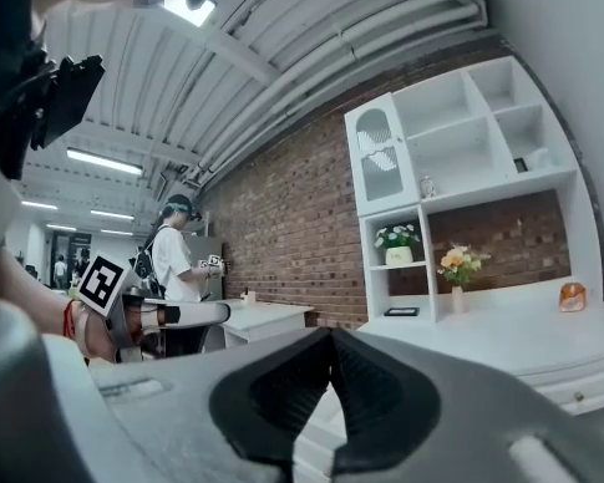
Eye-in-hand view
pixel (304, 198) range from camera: 157.7 cm
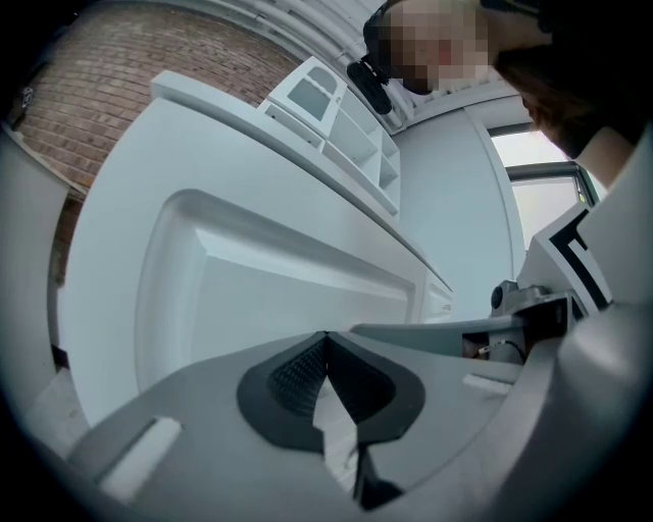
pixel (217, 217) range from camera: 8.4 cm
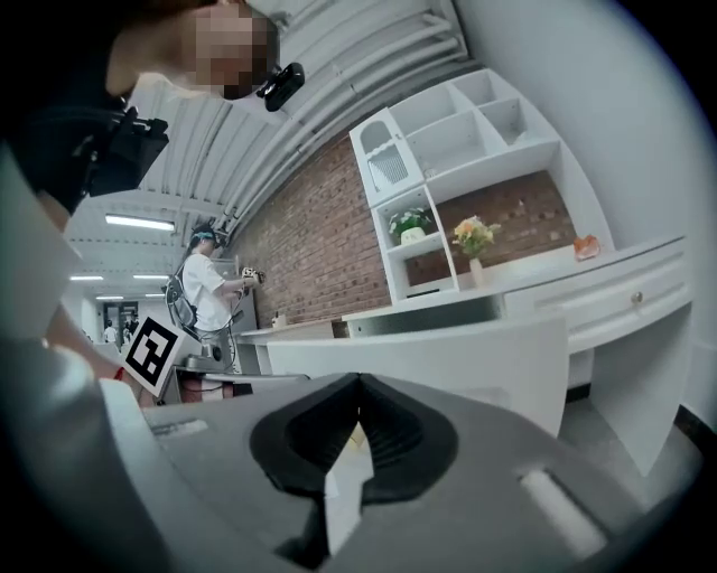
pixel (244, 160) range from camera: 167.4 cm
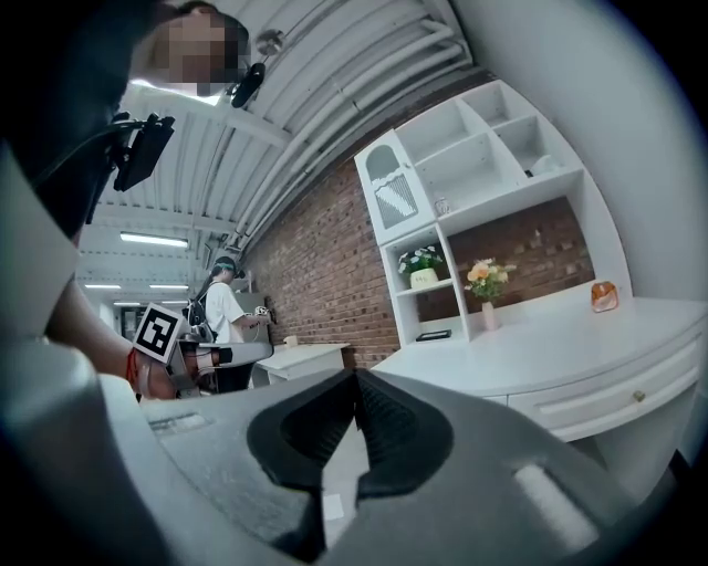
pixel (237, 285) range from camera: 254.4 cm
